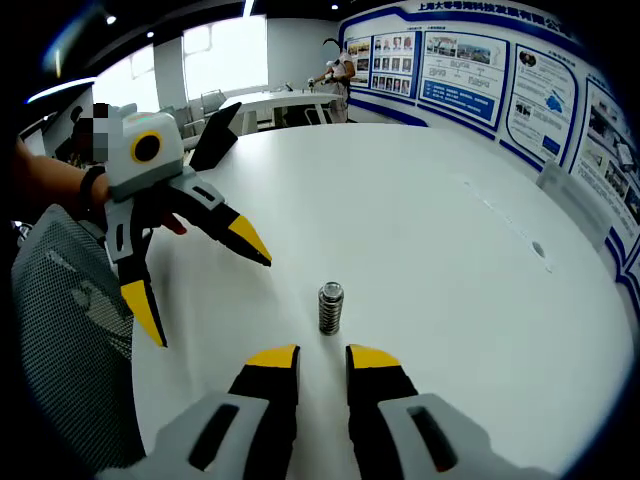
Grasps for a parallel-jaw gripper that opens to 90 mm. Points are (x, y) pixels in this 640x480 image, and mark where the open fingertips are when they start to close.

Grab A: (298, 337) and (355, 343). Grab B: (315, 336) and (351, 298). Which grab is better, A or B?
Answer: B

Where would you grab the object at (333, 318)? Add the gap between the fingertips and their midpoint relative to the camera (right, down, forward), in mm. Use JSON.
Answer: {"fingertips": [[303, 311], [356, 316]], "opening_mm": 37, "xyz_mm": [4, 47, 142]}

